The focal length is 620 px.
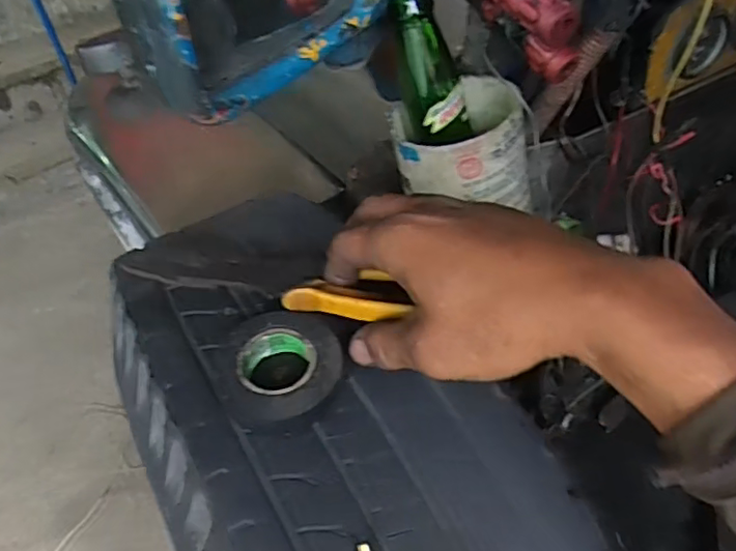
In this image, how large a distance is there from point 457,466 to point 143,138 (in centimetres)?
211.2

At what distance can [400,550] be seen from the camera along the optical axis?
0.910 feet

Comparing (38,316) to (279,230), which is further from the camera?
(38,316)

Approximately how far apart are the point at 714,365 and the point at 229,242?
29.3cm

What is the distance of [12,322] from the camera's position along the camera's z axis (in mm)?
1877

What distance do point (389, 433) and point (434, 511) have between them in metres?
0.04

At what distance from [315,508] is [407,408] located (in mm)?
65

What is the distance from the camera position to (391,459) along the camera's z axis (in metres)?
0.30

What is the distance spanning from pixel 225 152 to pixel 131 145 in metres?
0.32

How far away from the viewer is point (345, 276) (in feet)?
1.06

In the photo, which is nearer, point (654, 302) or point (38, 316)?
point (654, 302)

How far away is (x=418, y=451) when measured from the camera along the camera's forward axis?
0.985ft

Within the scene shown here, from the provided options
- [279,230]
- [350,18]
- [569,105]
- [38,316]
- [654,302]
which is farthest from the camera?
[38,316]

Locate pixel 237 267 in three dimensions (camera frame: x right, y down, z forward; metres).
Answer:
(-0.077, -0.005, 0.369)

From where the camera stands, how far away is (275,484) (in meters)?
0.29

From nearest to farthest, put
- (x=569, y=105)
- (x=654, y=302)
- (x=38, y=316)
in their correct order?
1. (x=654, y=302)
2. (x=569, y=105)
3. (x=38, y=316)

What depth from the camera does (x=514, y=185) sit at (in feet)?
1.27

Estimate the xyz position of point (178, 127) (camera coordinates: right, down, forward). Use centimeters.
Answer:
(-66.2, -51.7, 217.5)

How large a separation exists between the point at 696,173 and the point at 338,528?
2.073 ft

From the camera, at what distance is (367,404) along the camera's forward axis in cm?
31.0

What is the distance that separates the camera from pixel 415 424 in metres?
0.30

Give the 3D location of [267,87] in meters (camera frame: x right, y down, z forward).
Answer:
(-0.045, -0.084, 0.277)

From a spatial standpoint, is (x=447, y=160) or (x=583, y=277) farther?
(x=447, y=160)
